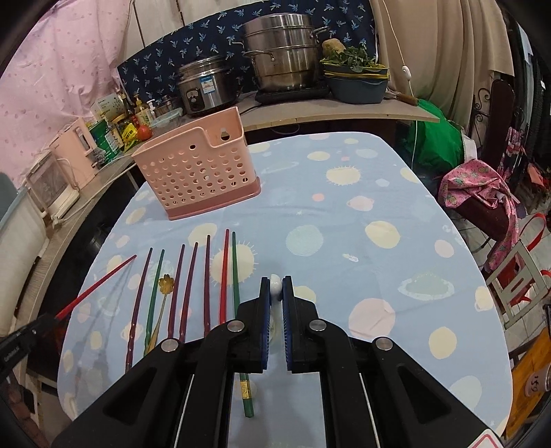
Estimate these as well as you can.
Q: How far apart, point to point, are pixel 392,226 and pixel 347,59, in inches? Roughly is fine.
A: 22 inches
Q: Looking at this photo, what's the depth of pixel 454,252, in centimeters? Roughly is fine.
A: 21 centimeters
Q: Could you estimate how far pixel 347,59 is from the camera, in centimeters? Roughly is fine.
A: 47 centimeters
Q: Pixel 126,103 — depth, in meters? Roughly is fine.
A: 0.79 meters
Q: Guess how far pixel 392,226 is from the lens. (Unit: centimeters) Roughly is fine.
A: 26 centimeters
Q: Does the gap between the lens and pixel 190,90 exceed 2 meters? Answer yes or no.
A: no
